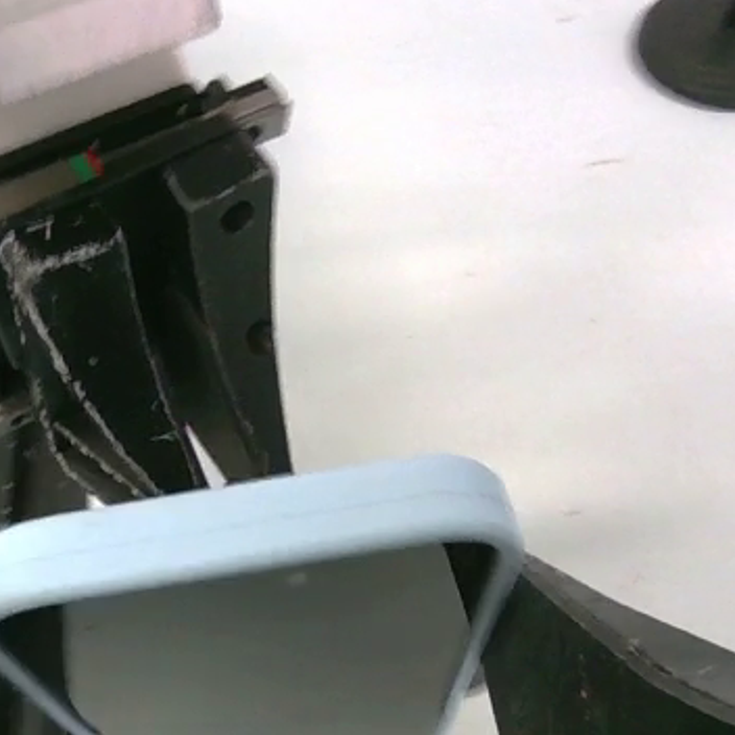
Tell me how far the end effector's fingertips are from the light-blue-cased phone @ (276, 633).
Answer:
Approx. 1.1 inches
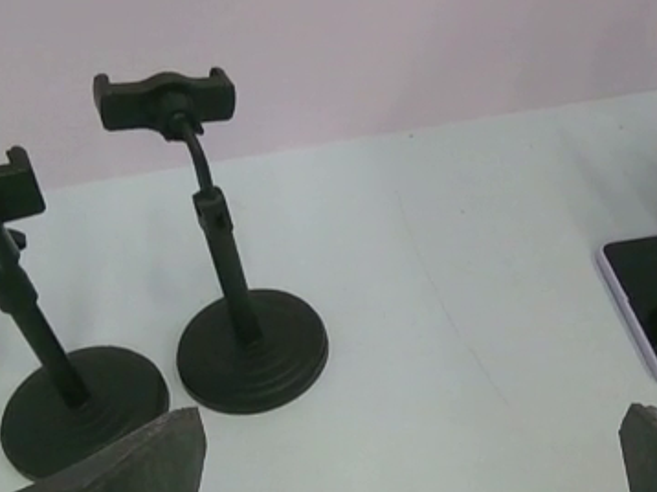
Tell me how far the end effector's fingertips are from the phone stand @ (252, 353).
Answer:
Approx. 15.4 inches
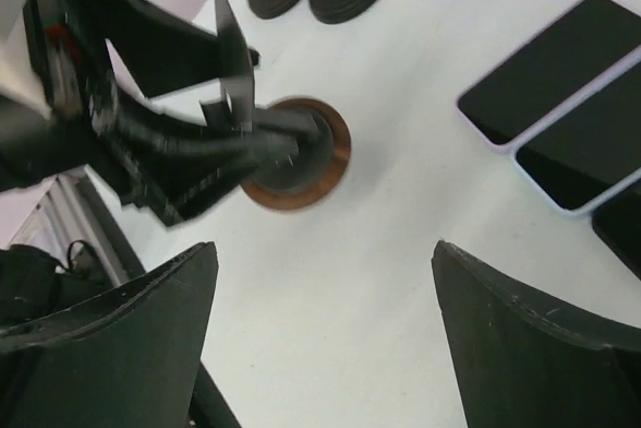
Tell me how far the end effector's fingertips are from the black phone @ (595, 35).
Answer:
Approx. 13.0 inches
